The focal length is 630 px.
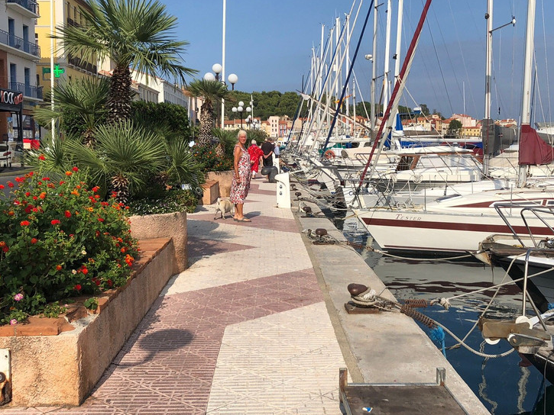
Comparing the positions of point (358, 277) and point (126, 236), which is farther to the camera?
point (358, 277)

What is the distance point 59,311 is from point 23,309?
260 mm

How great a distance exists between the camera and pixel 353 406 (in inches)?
167

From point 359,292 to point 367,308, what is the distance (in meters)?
0.21

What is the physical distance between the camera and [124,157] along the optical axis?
7.86 metres

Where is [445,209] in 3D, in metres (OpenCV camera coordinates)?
(3.62, 0.04, 13.46)

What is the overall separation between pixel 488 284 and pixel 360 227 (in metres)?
7.56

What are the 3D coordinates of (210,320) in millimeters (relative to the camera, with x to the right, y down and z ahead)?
(-705, 1199, 6747)

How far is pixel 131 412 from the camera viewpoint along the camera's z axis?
444 cm

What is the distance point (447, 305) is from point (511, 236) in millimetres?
6276

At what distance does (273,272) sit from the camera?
30.3 ft

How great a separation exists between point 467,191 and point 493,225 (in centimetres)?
269

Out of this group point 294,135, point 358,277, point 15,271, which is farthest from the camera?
point 294,135

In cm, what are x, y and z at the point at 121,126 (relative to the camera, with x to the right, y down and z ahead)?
(-208, -109, 852)

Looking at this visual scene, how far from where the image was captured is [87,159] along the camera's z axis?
787cm

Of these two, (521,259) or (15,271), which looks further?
(521,259)

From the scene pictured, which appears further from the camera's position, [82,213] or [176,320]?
[176,320]

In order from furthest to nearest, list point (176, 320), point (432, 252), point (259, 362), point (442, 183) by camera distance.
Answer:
point (442, 183)
point (432, 252)
point (176, 320)
point (259, 362)

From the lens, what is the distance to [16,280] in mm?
4468

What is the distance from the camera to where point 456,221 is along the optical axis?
43.2ft

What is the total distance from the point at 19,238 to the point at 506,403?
5.26m

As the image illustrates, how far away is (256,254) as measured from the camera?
421 inches

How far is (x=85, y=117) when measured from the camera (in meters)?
9.22
